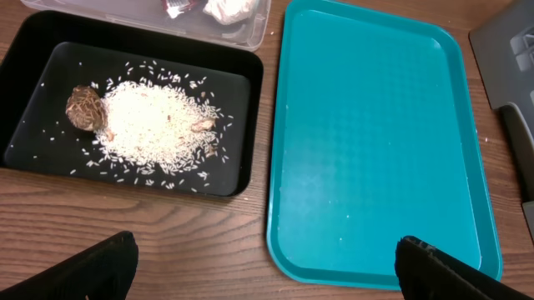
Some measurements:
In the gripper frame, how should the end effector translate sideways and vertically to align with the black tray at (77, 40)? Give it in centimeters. Shift 23.8 centimeters left and 4.9 centimeters up.
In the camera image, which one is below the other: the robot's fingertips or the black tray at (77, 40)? The robot's fingertips appear below the black tray at (77, 40) in the camera image.
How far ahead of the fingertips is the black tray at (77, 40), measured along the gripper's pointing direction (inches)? 11.4 inches along the approach axis.
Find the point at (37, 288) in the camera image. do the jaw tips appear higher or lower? The jaw tips are higher in the camera image.
